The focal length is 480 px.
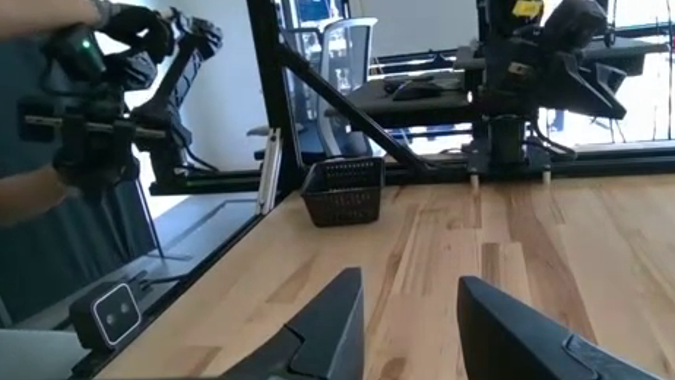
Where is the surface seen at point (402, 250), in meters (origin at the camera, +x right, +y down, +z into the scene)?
(0.076, 0.070, 0.544)

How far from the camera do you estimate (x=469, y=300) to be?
0.307 ft

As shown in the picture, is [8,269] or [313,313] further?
[8,269]

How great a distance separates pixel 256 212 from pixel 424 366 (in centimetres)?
44.2

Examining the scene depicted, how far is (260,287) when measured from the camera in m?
0.51

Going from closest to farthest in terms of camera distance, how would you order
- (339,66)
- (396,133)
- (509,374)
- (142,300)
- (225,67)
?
(509,374) < (142,300) < (396,133) < (339,66) < (225,67)

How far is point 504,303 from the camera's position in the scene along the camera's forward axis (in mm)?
85

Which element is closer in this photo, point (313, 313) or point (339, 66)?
point (313, 313)

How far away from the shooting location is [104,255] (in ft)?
8.16

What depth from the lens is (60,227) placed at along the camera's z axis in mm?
2294

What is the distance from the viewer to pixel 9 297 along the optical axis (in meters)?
2.13

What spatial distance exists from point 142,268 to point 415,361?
253.7cm

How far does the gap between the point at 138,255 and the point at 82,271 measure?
0.30 m

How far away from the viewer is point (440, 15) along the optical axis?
3.21 metres

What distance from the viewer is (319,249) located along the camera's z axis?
0.58 m

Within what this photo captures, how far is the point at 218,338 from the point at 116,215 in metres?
2.32

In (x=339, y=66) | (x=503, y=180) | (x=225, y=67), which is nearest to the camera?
(x=503, y=180)

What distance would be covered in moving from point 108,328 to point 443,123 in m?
0.89

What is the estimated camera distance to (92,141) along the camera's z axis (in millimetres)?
539

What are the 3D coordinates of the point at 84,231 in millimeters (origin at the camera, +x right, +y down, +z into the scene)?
(-1217, 204, 2389)

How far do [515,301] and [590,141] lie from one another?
0.83m

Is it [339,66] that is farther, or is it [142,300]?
[339,66]

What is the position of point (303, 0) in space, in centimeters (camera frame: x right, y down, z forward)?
(-24.6, -141.0, 363.3)
